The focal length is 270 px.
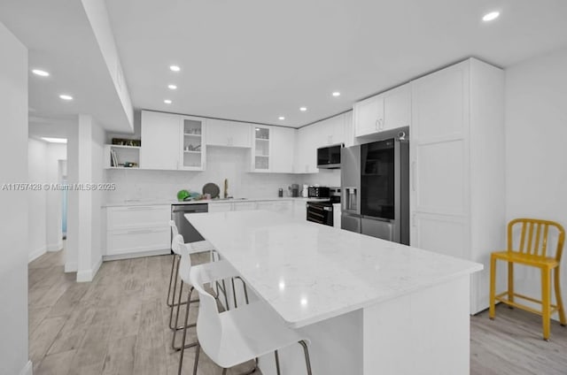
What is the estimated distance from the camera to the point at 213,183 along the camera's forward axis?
5281 mm

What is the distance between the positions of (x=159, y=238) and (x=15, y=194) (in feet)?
9.76

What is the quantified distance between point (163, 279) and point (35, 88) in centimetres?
237

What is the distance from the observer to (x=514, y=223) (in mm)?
2598

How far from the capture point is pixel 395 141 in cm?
299

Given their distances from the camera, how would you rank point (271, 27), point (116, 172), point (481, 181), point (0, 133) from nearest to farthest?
point (0, 133)
point (271, 27)
point (481, 181)
point (116, 172)

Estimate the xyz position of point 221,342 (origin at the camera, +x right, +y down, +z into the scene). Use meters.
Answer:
(-0.23, 0.59, 1.02)

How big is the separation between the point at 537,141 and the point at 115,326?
4150mm

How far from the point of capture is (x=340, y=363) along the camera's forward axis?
101 centimetres

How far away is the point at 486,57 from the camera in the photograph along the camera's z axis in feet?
8.12

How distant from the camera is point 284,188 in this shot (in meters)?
6.01

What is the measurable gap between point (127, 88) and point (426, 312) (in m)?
3.73

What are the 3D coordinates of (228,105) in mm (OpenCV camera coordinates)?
(-852, -1261, 4113)

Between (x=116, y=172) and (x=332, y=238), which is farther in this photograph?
(x=116, y=172)

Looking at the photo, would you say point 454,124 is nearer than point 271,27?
No

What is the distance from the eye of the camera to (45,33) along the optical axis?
146cm

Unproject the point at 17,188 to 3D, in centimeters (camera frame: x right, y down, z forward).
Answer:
(-152, 1, 153)

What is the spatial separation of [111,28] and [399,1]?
2084 millimetres

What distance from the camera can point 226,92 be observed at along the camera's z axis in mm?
3516

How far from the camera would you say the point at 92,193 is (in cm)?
337

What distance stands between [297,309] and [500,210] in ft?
9.53

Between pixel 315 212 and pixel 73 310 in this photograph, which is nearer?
pixel 73 310

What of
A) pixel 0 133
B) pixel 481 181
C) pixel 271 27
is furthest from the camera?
pixel 481 181
